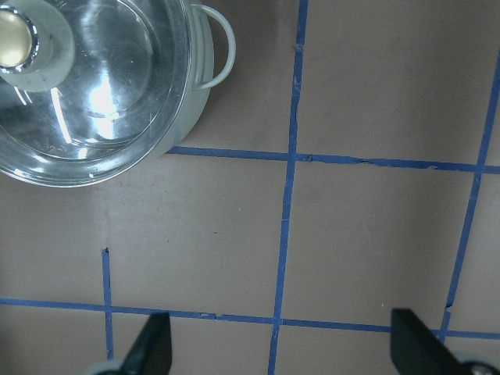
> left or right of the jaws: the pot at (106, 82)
left
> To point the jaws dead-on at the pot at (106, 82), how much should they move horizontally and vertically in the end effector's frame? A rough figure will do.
17 centimetres left, 15 centimetres up
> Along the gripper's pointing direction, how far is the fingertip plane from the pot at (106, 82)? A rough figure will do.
24 centimetres
